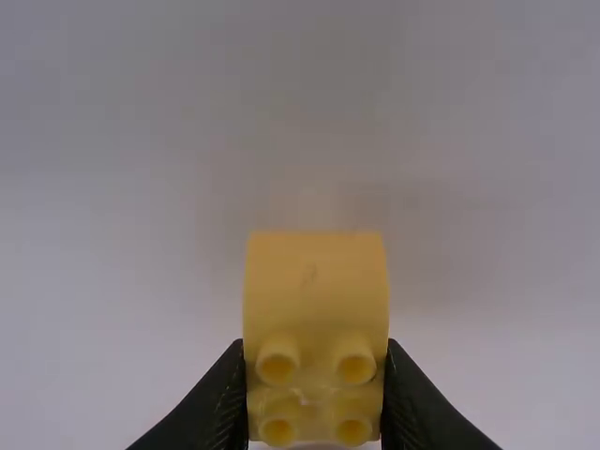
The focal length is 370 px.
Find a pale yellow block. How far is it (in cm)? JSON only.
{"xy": [315, 290], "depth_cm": 8.1}
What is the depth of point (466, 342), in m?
0.136
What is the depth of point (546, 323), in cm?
13.3
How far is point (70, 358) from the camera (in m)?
0.138
